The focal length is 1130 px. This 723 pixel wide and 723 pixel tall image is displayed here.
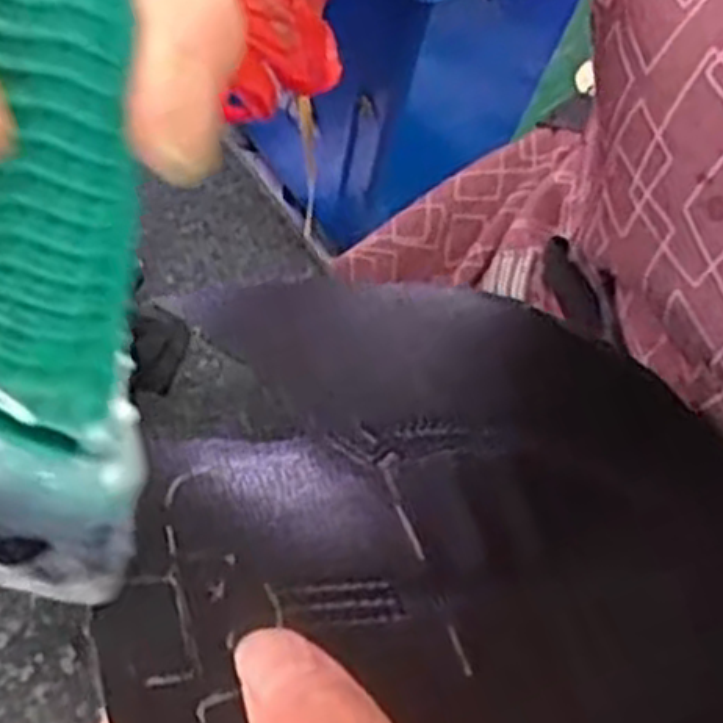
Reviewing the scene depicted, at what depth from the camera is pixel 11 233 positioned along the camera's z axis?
5.90 inches

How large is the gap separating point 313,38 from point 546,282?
1.731 feet

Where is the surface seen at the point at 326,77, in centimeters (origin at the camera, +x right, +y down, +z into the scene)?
(-2.8, -23.1, 89.8)

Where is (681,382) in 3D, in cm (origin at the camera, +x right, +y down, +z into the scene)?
(8.4, 0.5, 30.7)

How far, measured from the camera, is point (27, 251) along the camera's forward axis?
152 mm

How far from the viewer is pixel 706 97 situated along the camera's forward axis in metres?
0.238

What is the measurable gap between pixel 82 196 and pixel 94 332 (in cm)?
2.2

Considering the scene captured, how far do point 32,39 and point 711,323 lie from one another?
0.167 metres

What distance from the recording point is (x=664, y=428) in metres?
0.281

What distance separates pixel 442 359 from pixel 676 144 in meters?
0.072

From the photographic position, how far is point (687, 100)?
0.797 ft

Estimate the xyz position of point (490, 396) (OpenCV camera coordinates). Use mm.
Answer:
(29, 8, 266)

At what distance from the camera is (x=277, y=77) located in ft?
2.876

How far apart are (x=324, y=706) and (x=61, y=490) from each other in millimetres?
53

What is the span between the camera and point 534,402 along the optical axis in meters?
0.269

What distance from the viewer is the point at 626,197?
269 millimetres

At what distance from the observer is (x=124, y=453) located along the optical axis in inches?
6.72
